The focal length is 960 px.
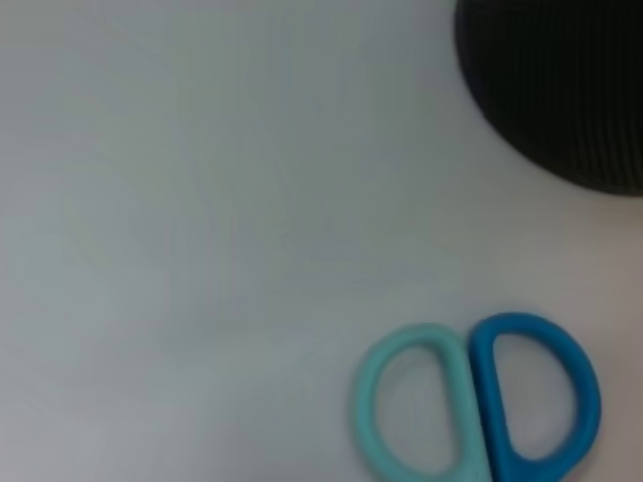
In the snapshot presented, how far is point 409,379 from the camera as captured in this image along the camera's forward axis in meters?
0.208

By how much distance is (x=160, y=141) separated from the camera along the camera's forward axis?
0.693 feet

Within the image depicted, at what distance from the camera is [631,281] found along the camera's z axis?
0.219 m

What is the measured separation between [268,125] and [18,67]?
5.7cm

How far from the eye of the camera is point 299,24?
0.222 meters

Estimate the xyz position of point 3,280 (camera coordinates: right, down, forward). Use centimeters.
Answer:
(-6.6, 0.8, 20.0)

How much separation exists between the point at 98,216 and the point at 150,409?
1.67 inches

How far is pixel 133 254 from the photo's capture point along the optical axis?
205 millimetres

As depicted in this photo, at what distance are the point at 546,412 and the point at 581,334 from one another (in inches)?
0.74

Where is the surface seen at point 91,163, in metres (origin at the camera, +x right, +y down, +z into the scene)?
(-0.050, -0.017, 0.208)

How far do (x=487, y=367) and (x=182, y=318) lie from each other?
65 millimetres

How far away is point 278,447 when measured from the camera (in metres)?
0.201

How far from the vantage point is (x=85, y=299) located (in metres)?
0.202

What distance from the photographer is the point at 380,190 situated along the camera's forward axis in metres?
0.216

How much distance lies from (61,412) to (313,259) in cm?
6.1

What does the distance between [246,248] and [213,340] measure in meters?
0.021

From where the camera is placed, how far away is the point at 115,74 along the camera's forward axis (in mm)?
213

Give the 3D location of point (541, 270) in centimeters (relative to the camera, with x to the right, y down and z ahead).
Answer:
(4.9, 0.6, 21.7)
